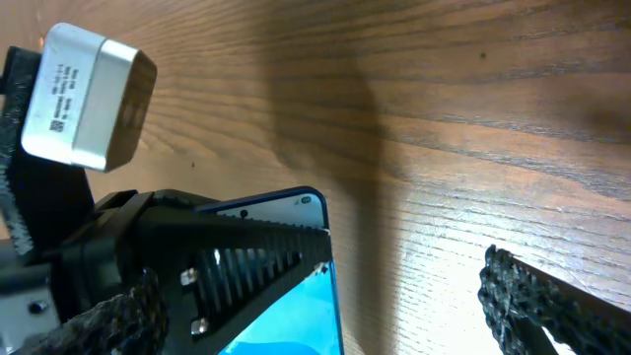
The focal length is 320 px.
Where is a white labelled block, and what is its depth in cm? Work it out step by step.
Location: (90, 99)
Edge pixels: (73, 164), (106, 38)
Size in pixels = √((106 - 73)² + (164 - 38)²) = 130 px
Physical size ≈ 4.2 cm
Depth = focal length × physical size / size in pixels = 320 × 4.2 / 130 = 10.3 cm
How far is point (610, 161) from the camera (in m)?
0.12
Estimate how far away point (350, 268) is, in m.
0.21
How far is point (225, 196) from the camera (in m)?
0.30
